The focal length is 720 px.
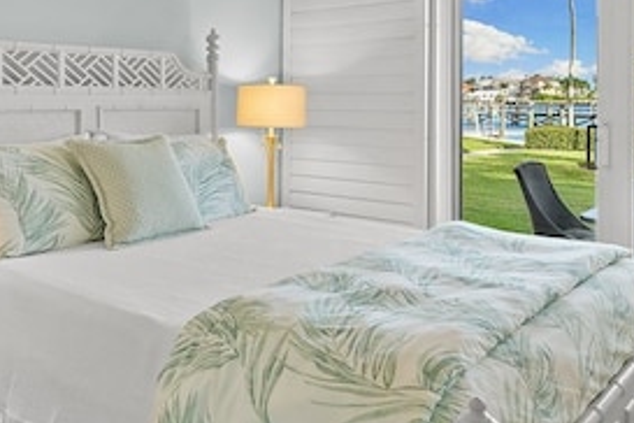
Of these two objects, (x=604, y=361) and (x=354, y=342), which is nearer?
(x=354, y=342)

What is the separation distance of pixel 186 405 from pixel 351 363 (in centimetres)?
41

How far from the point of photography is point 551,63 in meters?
3.84

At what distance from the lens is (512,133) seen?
4.04 meters

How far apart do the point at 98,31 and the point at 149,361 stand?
2.15 meters

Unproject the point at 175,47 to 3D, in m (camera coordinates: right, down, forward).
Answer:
(-0.79, -0.92, 3.90)

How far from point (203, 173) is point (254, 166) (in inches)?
47.0

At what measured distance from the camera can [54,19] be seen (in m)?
3.25

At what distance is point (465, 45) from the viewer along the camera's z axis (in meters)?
4.14

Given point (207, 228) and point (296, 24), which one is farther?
point (296, 24)

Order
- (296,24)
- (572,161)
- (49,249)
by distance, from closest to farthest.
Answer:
(49,249)
(572,161)
(296,24)

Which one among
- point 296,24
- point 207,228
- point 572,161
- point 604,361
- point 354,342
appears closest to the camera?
point 354,342

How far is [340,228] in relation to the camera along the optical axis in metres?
3.14

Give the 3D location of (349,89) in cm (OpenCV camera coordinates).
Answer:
(19, -76, 440)

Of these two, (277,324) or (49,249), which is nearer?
(277,324)

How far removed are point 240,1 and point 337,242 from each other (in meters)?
2.05

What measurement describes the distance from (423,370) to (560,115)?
8.81 feet

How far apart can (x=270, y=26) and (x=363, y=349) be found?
3307mm

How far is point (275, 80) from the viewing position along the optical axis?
4524mm

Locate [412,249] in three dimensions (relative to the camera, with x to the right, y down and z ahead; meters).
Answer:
(0.32, 0.12, 2.54)

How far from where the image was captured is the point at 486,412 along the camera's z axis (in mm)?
1386

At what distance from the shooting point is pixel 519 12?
3.90 metres
